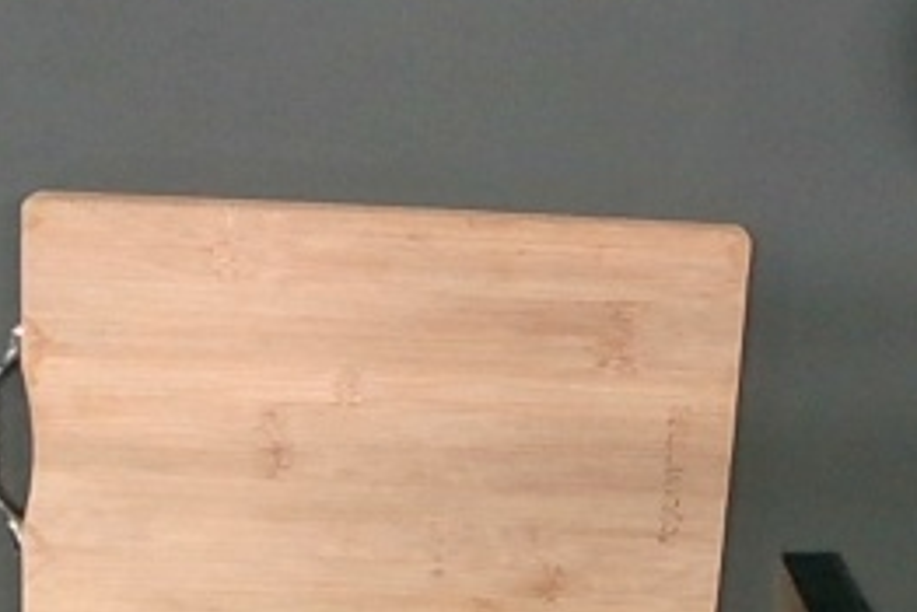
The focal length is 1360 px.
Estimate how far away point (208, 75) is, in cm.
61.5
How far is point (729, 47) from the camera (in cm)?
62.0
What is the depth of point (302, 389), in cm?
62.8
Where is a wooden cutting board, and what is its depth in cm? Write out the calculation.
Pixel: (362, 449)
Edge pixels: (34, 437), (730, 467)
Size in the image = √((730 − 34)² + (467 − 437)²) = 697 px
Actual size ≈ 32.5 cm
Distance from the camera = focal length × actual size / size in the image = 1360 × 32.5 / 697 = 63.4 cm
